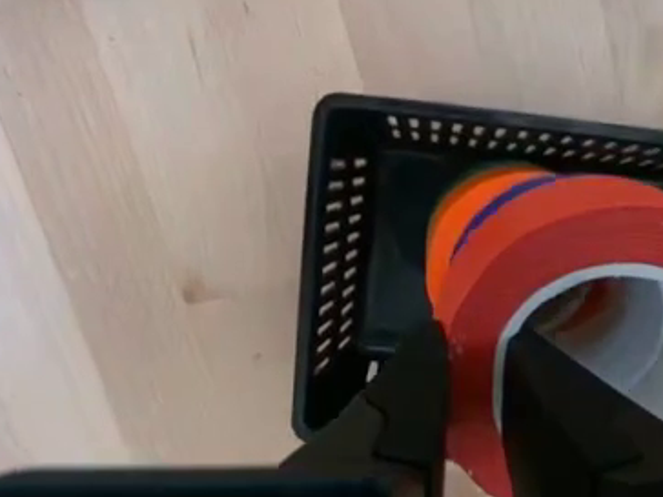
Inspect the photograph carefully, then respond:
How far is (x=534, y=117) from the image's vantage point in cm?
16.2

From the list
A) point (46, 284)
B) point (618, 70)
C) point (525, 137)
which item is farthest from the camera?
point (46, 284)

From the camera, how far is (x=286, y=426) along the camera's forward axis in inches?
9.95

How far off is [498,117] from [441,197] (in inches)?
2.05

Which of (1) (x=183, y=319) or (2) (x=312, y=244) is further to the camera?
(1) (x=183, y=319)

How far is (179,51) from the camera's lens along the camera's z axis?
23.1 centimetres

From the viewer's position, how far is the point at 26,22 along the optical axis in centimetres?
23.9

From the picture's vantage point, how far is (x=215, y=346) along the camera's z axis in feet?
0.823

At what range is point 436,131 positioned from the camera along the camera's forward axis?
7.47 inches

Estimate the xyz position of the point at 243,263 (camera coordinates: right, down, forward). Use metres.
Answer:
(-0.034, 0.006, 0.242)

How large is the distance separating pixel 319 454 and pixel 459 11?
0.191 metres

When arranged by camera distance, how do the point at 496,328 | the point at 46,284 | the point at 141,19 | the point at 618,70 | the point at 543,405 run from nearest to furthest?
1. the point at 543,405
2. the point at 496,328
3. the point at 618,70
4. the point at 141,19
5. the point at 46,284

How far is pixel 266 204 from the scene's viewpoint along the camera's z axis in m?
0.237

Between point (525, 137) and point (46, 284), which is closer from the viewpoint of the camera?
point (525, 137)

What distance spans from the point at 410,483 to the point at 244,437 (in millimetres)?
215

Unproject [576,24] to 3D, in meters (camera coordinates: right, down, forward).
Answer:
(0.090, -0.082, 0.206)

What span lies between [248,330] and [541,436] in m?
0.183

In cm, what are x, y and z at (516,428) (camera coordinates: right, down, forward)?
(2.8, 2.7, 8.6)

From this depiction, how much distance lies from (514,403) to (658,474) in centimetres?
3.4

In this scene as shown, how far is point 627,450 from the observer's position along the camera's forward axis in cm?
5.8

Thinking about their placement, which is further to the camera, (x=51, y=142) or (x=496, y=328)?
(x=51, y=142)

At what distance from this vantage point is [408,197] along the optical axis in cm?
22.6

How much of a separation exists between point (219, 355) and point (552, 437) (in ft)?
0.645
